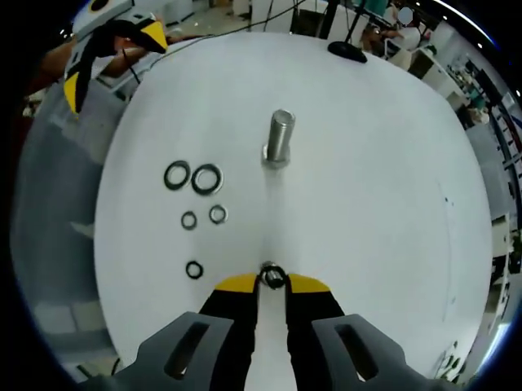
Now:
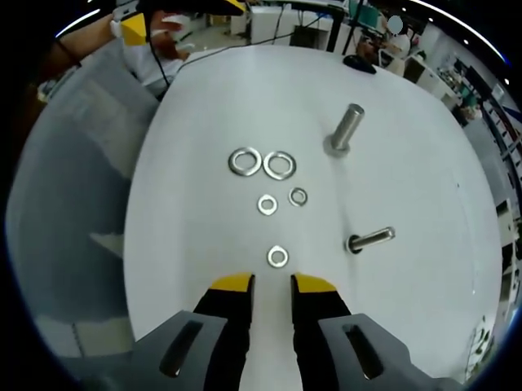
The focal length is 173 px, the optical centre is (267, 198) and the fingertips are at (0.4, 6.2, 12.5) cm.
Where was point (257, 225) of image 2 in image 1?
[179, 240]
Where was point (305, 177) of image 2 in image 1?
[229, 193]
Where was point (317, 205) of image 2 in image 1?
[237, 224]
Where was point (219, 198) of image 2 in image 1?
[154, 211]
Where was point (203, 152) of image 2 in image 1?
[147, 164]
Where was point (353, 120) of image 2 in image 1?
[281, 132]
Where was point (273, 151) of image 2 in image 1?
[203, 164]
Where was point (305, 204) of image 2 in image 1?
[223, 222]
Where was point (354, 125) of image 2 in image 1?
[285, 136]
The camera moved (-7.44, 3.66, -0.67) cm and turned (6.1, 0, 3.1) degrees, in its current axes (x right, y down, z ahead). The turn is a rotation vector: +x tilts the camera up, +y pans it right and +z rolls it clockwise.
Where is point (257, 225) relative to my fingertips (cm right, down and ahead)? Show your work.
Match in image 1: (179, 240)
Lens distortion: too large to triangulate
Depth by eye ≈ 15.2 cm
Right of the camera = (x - centre x) · depth / focal length = (257 - 267) · 15.2 / 173 = -0.9 cm
Down from the camera = (y - centre y) · depth / focal length = (225 - 198) · 15.2 / 173 = 2.4 cm
Offset = (right, down, depth) - fingertips = (-0.9, 2.4, 15.2) - (0.4, 6.2, 12.5) = (-1.3, -3.8, 2.7) cm
Between the fingers? no
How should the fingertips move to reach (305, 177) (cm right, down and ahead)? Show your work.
Match in image 1: (229, 193)
Lens distortion: small
With the camera's turn undone = (229, 193) rotated by (-6.1, 0, -3.1) degrees = (229, 214)
Disparity in x = 229 - 305 = -76 px
Pixels from centre = 229 - 267 = -38 px
Depth = (focal length · move right - pixels from centre · move ahead) / disparity = (173 · (-7.44) - (-38) · (-0.67)) / (-76) = (-1287.12 - 25.46) / (-76) = -1312.58 / (-76) = 17.3 cm
Right of the camera = (x - centre x) · depth / focal length = (305 - 267) · 17.3 / 173 = 3.8 cm
Down from the camera = (y - centre y) · depth / focal length = (177 - 198) · 17.3 / 173 = -2.1 cm
Offset = (right, down, depth) - fingertips = (3.8, -2.1, 17.3) - (0.4, 6.2, 12.5) = (3.4, -8.3, 4.8) cm
Between the fingers? no
